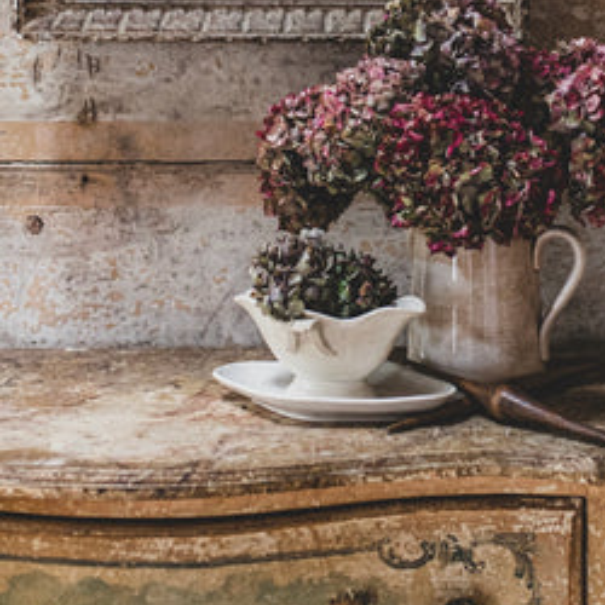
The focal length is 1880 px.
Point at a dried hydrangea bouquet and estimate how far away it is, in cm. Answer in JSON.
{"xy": [480, 160], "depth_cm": 161.0}
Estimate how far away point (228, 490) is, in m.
1.523
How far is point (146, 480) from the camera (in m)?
1.517
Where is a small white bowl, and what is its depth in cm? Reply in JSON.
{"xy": [332, 344], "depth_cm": 162.3}
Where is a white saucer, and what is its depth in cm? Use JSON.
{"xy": [337, 410], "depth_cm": 163.5}
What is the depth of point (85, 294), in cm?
195.9
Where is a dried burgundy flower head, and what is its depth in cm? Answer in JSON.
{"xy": [465, 173], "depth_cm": 160.6}
